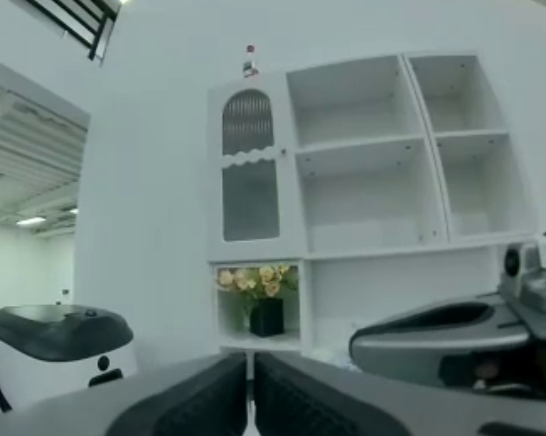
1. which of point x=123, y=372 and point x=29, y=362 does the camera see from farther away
Point x=123, y=372
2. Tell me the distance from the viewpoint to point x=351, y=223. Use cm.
91.9 cm
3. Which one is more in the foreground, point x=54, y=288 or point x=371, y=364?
Point x=371, y=364
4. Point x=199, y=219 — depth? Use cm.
109.1 cm
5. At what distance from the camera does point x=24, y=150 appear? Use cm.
203.3 cm
